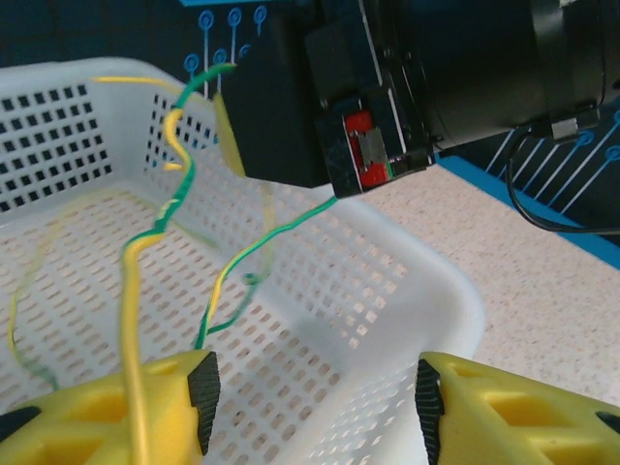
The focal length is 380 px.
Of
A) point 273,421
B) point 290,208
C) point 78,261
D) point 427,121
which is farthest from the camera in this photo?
point 78,261

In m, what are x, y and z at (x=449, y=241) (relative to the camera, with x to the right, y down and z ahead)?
(0.147, 0.010, 0.397)

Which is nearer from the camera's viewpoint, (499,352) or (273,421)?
(273,421)

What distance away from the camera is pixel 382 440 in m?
0.152

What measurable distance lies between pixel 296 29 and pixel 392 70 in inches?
1.78

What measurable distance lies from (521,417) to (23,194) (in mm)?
351

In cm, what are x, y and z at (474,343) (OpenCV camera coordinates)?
(8.1, 5.5, 18.4)

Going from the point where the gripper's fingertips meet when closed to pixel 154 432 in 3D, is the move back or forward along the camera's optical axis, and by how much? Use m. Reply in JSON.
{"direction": "back", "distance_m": 0.031}

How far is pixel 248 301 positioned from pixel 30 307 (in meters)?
0.145

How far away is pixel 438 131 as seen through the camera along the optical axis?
0.115 metres

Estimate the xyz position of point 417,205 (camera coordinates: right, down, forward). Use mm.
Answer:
(122, -30, 431)

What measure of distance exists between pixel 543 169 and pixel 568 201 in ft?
0.170

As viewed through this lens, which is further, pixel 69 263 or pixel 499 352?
pixel 499 352

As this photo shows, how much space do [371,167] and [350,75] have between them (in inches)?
0.95

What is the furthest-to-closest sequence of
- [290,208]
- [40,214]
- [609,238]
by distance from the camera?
[609,238] > [40,214] > [290,208]

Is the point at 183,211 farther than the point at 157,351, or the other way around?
the point at 183,211

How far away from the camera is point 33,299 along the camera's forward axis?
0.831ft

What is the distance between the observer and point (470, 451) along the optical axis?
0.065 meters

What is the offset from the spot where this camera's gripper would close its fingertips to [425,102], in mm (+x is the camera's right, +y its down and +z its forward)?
(32, -72, 15)

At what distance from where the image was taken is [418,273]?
21.8 centimetres

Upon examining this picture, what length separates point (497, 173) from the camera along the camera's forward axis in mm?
527

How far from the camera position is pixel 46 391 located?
0.216 meters

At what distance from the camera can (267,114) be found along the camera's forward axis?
13.5 cm

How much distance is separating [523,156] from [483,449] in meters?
0.522

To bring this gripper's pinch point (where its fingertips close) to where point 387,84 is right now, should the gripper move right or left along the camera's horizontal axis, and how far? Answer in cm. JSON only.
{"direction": "right", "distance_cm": 1.8}

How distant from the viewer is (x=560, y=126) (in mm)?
106

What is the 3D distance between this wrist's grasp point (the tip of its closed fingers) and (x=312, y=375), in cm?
17.6
